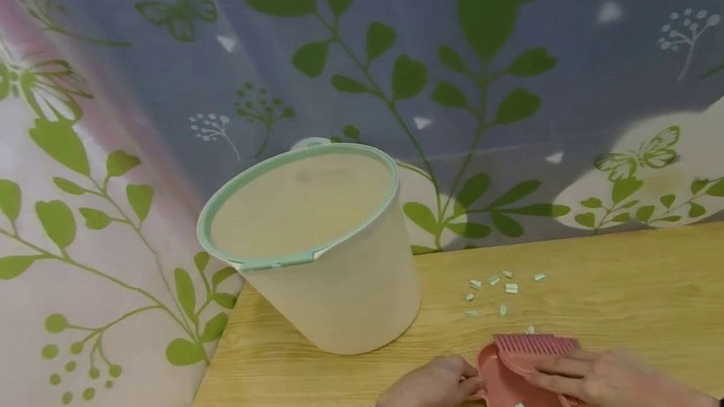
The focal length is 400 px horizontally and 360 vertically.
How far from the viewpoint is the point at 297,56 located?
21.00 inches

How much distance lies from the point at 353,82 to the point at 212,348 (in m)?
0.535

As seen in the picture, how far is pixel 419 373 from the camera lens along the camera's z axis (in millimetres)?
444

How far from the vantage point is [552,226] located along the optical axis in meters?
0.659

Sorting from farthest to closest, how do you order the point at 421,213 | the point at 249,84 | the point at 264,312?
the point at 264,312 → the point at 421,213 → the point at 249,84

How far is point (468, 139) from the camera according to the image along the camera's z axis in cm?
56.1

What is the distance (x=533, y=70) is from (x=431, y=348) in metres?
0.449

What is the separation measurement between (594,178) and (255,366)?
2.074 feet

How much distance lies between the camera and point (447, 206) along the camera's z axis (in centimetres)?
66.3

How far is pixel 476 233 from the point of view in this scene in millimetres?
698

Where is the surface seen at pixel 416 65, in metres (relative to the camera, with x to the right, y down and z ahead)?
(0.069, -0.189, 0.506)

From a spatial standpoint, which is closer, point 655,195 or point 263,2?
point 263,2

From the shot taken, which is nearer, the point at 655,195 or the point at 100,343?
the point at 100,343

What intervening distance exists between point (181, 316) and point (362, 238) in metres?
0.380

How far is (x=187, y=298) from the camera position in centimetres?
67.8

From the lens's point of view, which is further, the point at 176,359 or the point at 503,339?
the point at 176,359

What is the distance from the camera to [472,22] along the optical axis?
447mm

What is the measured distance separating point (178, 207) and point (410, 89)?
431mm

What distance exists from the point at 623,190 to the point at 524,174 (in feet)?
0.539

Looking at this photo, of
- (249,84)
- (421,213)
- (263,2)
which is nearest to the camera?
(263,2)

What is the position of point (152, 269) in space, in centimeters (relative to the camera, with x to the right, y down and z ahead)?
(-30.4, 11.1, 62.9)

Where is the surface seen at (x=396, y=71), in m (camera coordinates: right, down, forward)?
(0.046, -0.184, 0.520)

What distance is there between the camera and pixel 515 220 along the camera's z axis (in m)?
0.663
